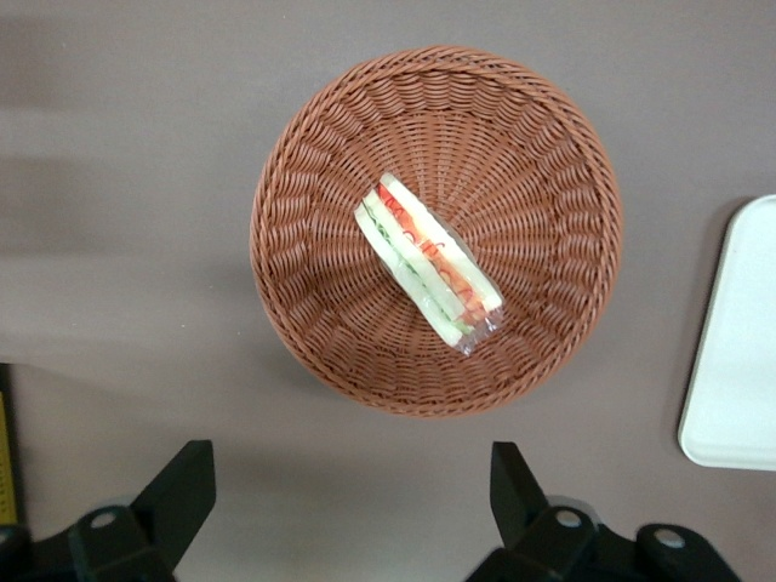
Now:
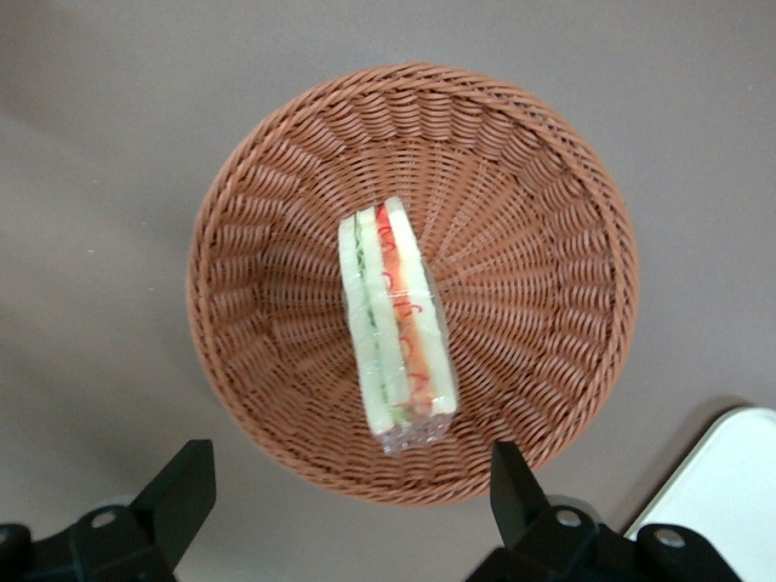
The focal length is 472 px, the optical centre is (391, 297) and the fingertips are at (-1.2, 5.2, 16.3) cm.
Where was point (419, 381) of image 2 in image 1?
[466, 294]
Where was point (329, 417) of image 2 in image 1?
[416, 366]
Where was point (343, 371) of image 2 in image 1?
[410, 325]
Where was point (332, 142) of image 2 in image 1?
[319, 156]
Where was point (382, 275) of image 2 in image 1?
[404, 234]
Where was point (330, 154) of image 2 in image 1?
[322, 166]
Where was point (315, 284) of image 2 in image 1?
[358, 269]
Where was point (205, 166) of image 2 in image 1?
[236, 223]
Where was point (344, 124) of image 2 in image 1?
[322, 138]
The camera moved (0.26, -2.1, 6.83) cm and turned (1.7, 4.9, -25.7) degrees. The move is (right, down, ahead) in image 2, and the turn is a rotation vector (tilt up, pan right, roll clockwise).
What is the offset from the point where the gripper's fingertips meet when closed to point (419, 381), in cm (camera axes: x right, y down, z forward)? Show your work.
Match in image 1: (466, 294)
Lens distortion: small
Corrected for the turn = (466, 294) rotated by (-1.7, -4.9, 25.7) degrees = (417, 331)
Disparity in y = 331 - 381 = -50 px
Pixels from centre = 331 - 297 = 34 px
Depth = (focal length · move down - pixels from centre · move ahead) / disparity = (472 · (-2.1) - 34 · 6.83) / (-50) = (-991.2 - 232.22) / (-50) = -1223.42 / (-50) = 24.5 cm
Right of the camera = (x - centre x) · depth / focal length = (419 - 391) · 24.5 / 472 = 1.5 cm
Down from the camera = (y - centre y) · depth / focal length = (381 - 297) · 24.5 / 472 = 4.4 cm
From the fingertips = (right, down, depth) - fingertips = (1.5, 4.4, 24.5) - (-1.2, 5.2, 16.3) = (2.7, -0.8, 8.2) cm
Between the fingers? no
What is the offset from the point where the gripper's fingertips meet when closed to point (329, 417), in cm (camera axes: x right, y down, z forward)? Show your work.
Match in image 1: (416, 366)
Lens distortion: small
Corrected for the turn = (416, 366) rotated by (-1.7, -4.9, 25.7) degrees = (341, 375)
Disparity in y = 375 - 417 = -42 px
Pixels from centre = 375 - 297 = 78 px
Depth = (focal length · move down - pixels from centre · move ahead) / disparity = (472 · (-2.1) - 78 · 6.83) / (-42) = (-991.2 - 532.74) / (-42) = -1523.94 / (-42) = 36.3 cm
Right of the camera = (x - centre x) · depth / focal length = (329 - 391) · 36.3 / 472 = -4.8 cm
Down from the camera = (y - centre y) · depth / focal length = (417 - 297) · 36.3 / 472 = 9.2 cm
From the fingertips = (right, down, depth) - fingertips = (-4.8, 9.2, 36.3) - (-1.2, 5.2, 16.3) = (-3.6, 4.0, 20.0) cm
Between the fingers? no
